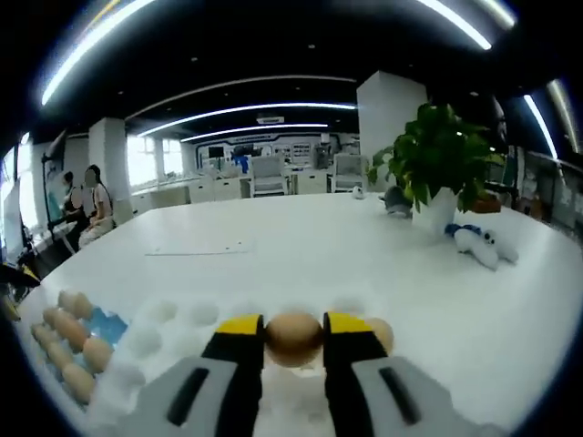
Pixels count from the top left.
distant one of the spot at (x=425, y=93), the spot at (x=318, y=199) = The spot at (x=425, y=93).
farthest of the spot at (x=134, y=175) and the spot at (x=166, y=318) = The spot at (x=134, y=175).
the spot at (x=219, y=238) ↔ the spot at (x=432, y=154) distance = 21.5 inches.
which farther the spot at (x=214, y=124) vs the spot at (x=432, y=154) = The spot at (x=214, y=124).
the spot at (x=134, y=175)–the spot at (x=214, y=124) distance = 120.7 inches.
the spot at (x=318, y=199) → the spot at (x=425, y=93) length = 138.1 inches.
